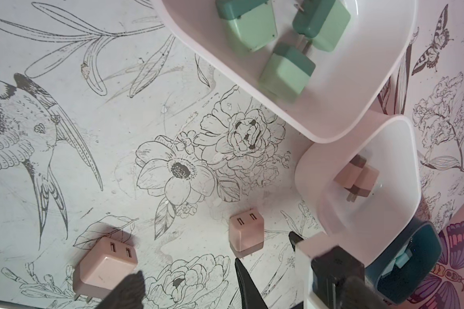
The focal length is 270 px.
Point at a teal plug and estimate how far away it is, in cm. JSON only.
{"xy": [245, 5], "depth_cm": 21.5}
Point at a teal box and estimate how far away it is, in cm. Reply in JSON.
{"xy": [321, 22], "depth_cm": 25.5}
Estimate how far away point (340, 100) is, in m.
0.297
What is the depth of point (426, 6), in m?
0.366
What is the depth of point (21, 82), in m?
0.189
